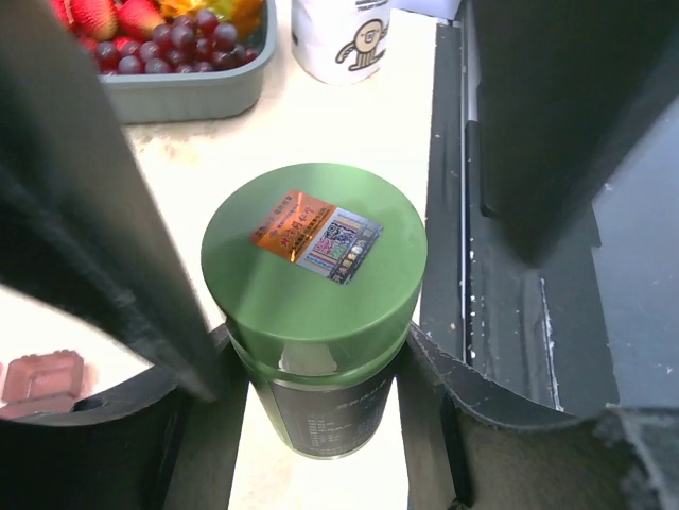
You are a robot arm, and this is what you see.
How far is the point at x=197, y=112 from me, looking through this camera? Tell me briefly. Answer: 0.386 meters or so.
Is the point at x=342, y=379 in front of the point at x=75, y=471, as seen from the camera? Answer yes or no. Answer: No
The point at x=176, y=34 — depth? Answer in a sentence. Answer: Its depth is about 0.355 meters.
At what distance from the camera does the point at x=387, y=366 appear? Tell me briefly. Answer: About 0.108 meters from the camera.
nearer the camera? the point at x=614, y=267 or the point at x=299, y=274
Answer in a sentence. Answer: That's the point at x=299, y=274.
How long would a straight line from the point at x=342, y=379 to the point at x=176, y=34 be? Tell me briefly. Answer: Somewhere around 0.372 meters.
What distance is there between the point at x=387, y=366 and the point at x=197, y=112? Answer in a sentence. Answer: It's about 0.357 meters.
